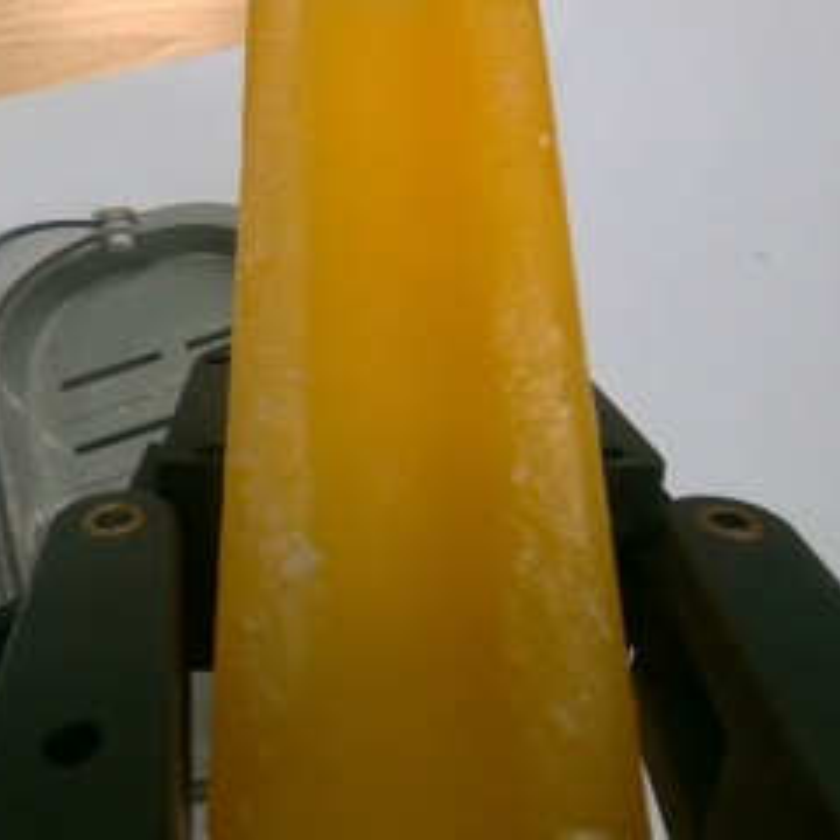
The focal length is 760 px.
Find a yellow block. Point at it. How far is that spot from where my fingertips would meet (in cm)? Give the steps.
Where the fingertips would meet: pixel (362, 387), depth ≈ 10.8 cm
Yellow block: pixel (425, 705), depth ≈ 6.6 cm
Forward = object depth - fingertip depth = 6.6 - 10.8 = -4.2 cm
Right of the fingertips ≈ 0.4 cm
Down from the fingertips ≈ 2.9 cm
Total distance = √(forward² + right² + down²) = √((-4.2)² + 0.4² + 2.9²) = 5.1 cm
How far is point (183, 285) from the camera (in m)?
0.18
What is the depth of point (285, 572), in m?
0.07
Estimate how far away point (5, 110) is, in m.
0.23
